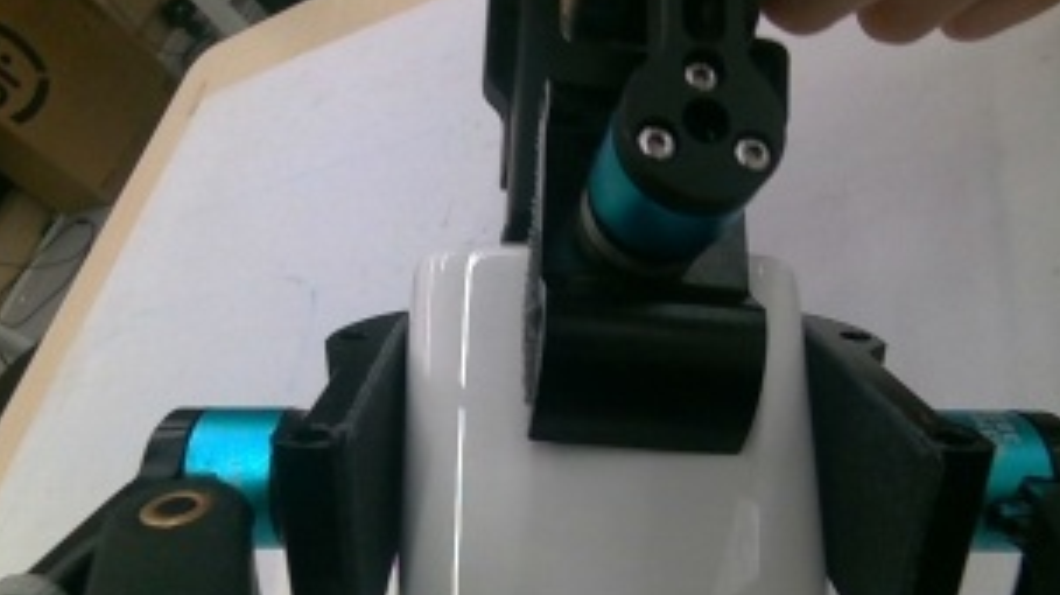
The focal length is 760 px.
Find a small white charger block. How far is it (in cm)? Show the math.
Position in the image: (613, 572)
Edges: (407, 472), (813, 472)
Size in pixels = 813 - 407 = 406 px
Physical size ≈ 4.7 cm
Depth = focal length * physical size / size in pixels = 760 * 4.7 / 406 = 8.8 cm
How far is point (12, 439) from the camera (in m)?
0.455
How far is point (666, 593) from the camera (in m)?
0.082
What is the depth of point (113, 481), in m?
0.352
